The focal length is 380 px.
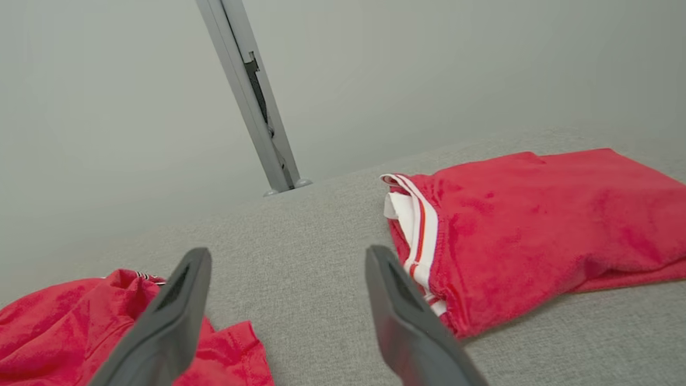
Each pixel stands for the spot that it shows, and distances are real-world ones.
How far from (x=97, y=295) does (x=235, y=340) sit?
116mm

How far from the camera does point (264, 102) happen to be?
0.731m

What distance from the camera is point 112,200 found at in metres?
0.752

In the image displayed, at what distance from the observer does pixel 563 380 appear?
210 mm

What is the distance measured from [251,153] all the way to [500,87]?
1.563 ft

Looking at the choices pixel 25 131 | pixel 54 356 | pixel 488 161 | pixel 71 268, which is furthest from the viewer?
pixel 25 131

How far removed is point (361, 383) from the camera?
22.6 centimetres

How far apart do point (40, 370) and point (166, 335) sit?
0.987 feet

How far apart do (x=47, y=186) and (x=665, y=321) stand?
93.4 cm

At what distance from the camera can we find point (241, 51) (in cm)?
68.4

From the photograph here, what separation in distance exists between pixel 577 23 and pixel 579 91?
4.73 inches

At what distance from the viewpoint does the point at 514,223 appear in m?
0.287

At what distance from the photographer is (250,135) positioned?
74.4 centimetres

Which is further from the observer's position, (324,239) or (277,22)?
(277,22)

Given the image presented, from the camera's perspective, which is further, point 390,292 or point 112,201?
point 112,201

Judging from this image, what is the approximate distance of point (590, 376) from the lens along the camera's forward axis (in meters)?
0.209

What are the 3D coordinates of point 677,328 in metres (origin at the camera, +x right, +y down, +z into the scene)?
(0.180, 0.074, 0.224)

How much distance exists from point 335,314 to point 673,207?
0.235 m

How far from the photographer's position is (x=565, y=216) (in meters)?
0.284

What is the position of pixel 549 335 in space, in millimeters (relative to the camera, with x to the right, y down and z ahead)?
(119, 83, 234)

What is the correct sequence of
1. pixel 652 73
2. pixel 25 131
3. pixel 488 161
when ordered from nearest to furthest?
pixel 488 161
pixel 25 131
pixel 652 73

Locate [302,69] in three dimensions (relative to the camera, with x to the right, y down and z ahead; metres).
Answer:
(-0.074, -0.222, 0.710)

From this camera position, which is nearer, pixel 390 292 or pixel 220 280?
pixel 390 292
